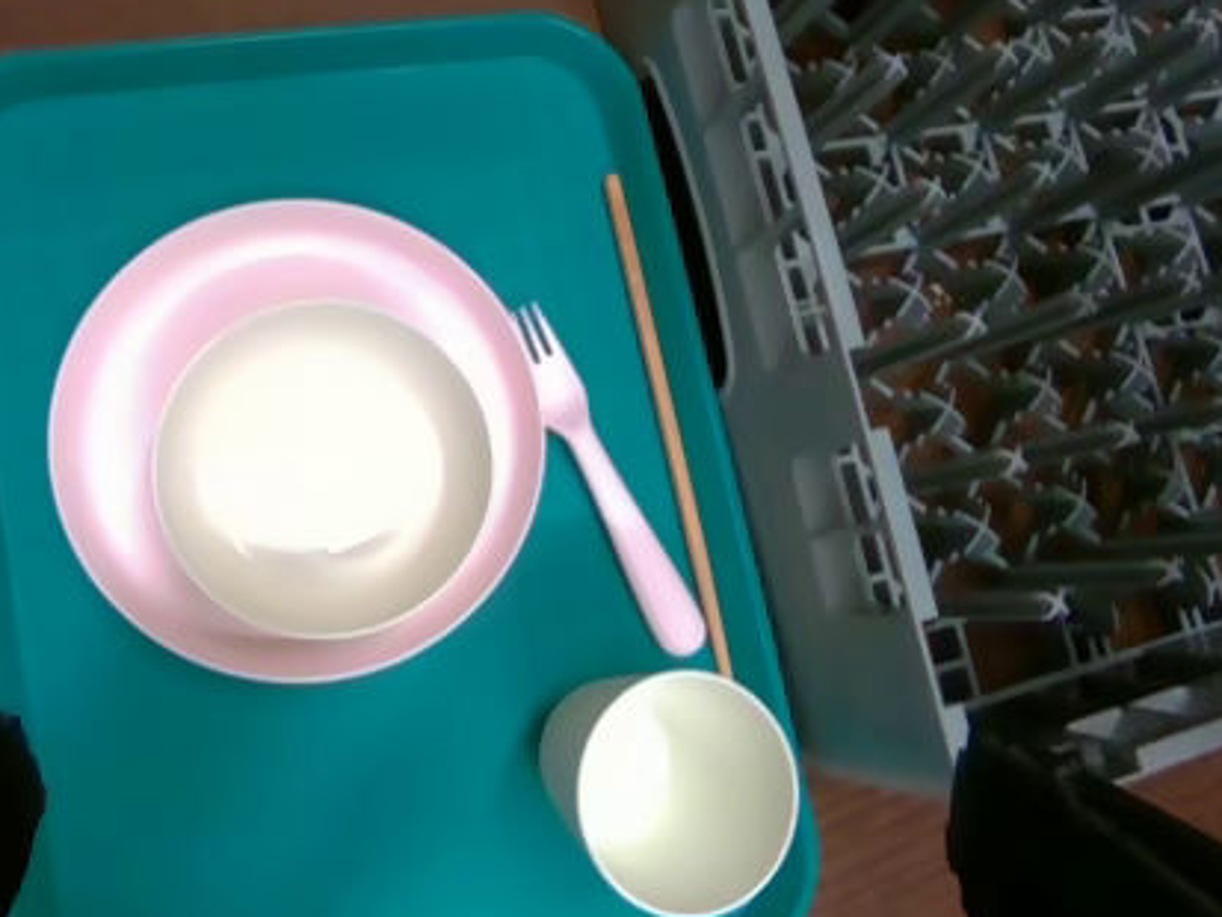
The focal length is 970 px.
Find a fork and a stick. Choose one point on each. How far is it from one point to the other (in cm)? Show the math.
Fork: pixel (599, 468), depth ≈ 40.0 cm
Stick: pixel (667, 409), depth ≈ 41.8 cm
Offset across the image ≈ 4.0 cm
Depth offset = 41.8 - 40.0 = 1.8 cm
Total distance = √(offset across the image² + depth offset²) = √(4.0² + 1.8²) = 4.4 cm
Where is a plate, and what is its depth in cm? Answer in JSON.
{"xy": [128, 365], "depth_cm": 36.9}
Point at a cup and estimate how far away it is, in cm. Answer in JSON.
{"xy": [676, 794], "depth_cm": 35.8}
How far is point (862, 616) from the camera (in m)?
0.348
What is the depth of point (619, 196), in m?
0.430
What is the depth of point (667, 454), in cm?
41.6
